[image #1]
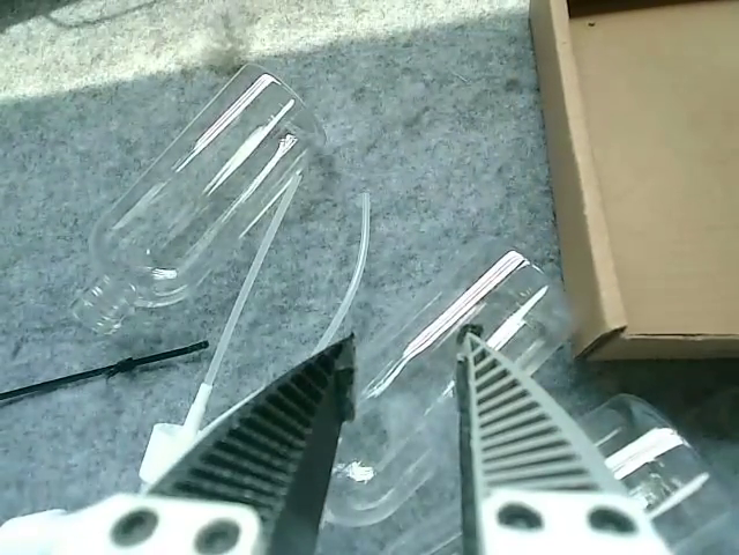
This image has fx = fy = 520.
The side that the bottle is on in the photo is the left.
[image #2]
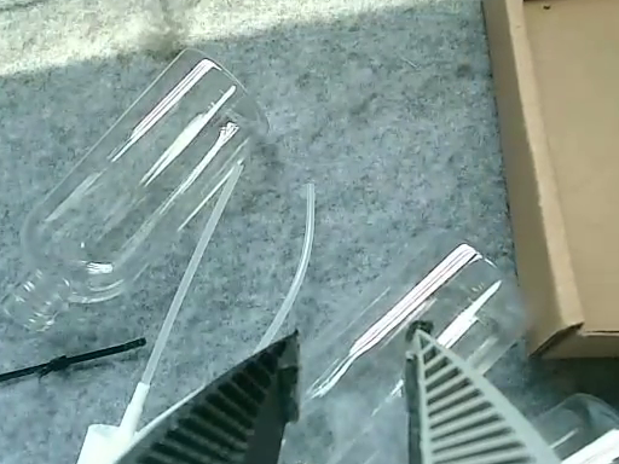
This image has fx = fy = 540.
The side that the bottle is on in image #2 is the left.
